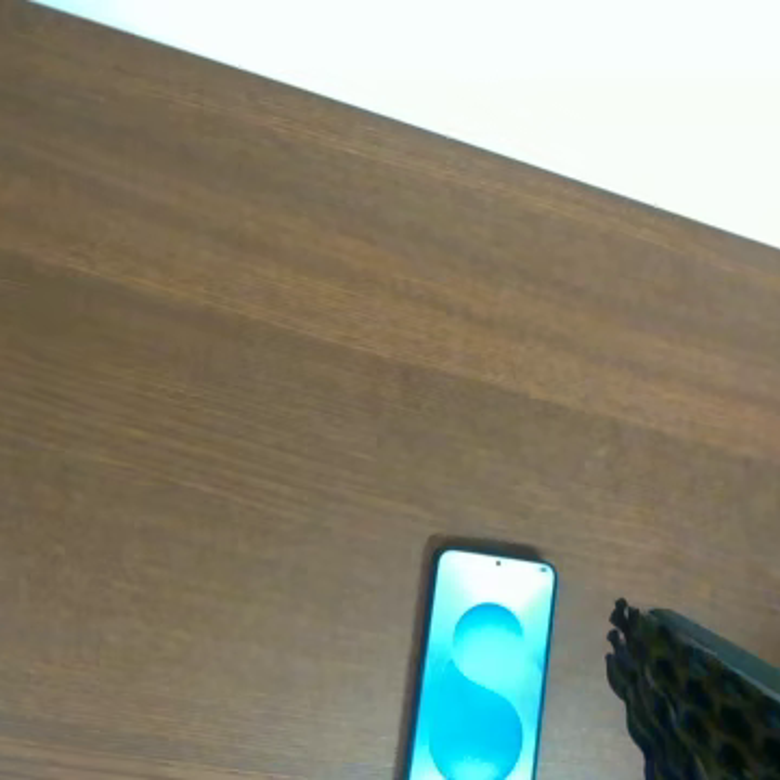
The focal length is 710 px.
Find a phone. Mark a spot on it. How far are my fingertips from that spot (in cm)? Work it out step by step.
Where the fingertips would meet: pixel (302, 640), depth ~ 9.5 cm
Phone: pixel (492, 588), depth ~ 41.1 cm
Forward = object depth - fingertip depth = 41.1 - 9.5 = 31.6 cm
Right of the fingertips ~ 10.8 cm
Down from the fingertips ~ 8.1 cm
Distance = sqrt(forward**2 + right**2 + down**2) = sqrt(31.6**2 + 10.8**2 + 8.1**2) = 34.4 cm
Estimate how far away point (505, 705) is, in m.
0.404
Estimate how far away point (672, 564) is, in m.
0.444
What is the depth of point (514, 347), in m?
0.443
